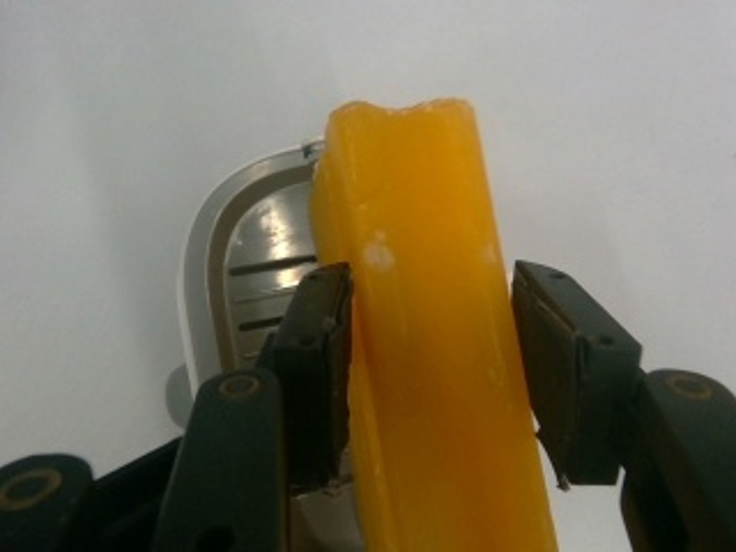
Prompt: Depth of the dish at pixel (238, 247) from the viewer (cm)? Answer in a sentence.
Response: Seen from the camera, the dish at pixel (238, 247) lies at a depth of 12.7 centimetres.

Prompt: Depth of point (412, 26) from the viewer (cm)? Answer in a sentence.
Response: Seen from the camera, point (412, 26) lies at a depth of 19.0 centimetres.

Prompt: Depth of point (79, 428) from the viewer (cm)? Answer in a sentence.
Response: Seen from the camera, point (79, 428) lies at a depth of 18.2 centimetres.

